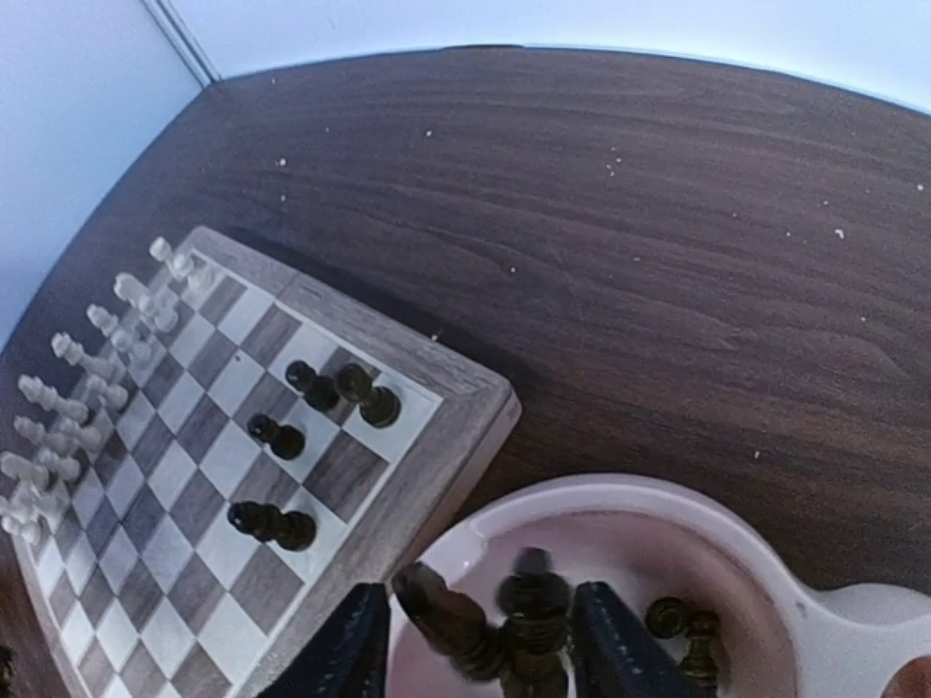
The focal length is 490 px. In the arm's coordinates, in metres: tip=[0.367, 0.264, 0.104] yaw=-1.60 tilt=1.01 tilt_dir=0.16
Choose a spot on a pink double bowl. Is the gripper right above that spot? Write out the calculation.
Pink double bowl: at (648, 537)
Spot straight below the gripper: (480, 609)
Offset right in the picture ≈ 0.038 m
Offset up in the picture ≈ 0.021 m
Picture right, in the arm's axes = (cos(yaw), sin(yaw)) = (cos(-1.60), sin(-1.60)) = (-0.029, -1.000)
Picture up, in the arm's axes = (-sin(yaw), cos(yaw)) = (1.000, -0.029)
Move = offset right × picture right + offset up × picture up = 0.038 × (-0.029, -1.000) + 0.021 × (1.000, -0.029) = (0.020, -0.039) m
New position = tip + move = (0.367, 0.264) + (0.020, -0.039) = (0.387, 0.225) m
Distance to move = √(0.020² + (-0.039)²) = 0.044 m
Lined up (within 0.02 m)? 0.044 ≥ 0.02, so no
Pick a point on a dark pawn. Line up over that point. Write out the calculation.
Dark pawn: at (285, 442)
Spot straight below the gripper: (480, 609)
Offset right in the picture ≈ -0.101 m
Offset up in the picture ≈ 0.069 m
Picture right, in the arm's axes = (cos(yaw), sin(yaw)) = (cos(-1.60), sin(-1.60)) = (-0.029, -1.000)
Picture up, in the arm's axes = (-sin(yaw), cos(yaw)) = (1.000, -0.029)
Move = offset right × picture right + offset up × picture up = -0.101 × (-0.029, -1.000) + 0.069 × (1.000, -0.029) = (0.072, 0.099) m
New position = tip + move = (0.367, 0.264) + (0.072, 0.099) = (0.439, 0.363) m
Distance to move = √(0.072² + 0.099²) = 0.122 m
Lined up to begin with (within 0.02 m)? 0.122 ≥ 0.02, so no
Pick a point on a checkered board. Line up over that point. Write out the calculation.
Checkered board: at (166, 602)
Spot straight below the gripper: (480, 609)
Offset right in the picture ≈ -0.175 m
Offset up in the picture ≈ -0.008 m
Picture right, in the arm's axes = (cos(yaw), sin(yaw)) = (cos(-1.60), sin(-1.60)) = (-0.029, -1.000)
Picture up, in the arm's axes = (-sin(yaw), cos(yaw)) = (1.000, -0.029)
Move = offset right × picture right + offset up × picture up = -0.175 × (-0.029, -1.000) + (-0.008) × (1.000, -0.029) = (-0.003, 0.175) m
New position = tip + move = (0.367, 0.264) + (-0.003, 0.175) = (0.364, 0.439) m
Distance to move = √((-0.003)² + 0.175²) = 0.175 m
Lined up to begin with (within 0.02 m)? 0.175 ≥ 0.02, so no
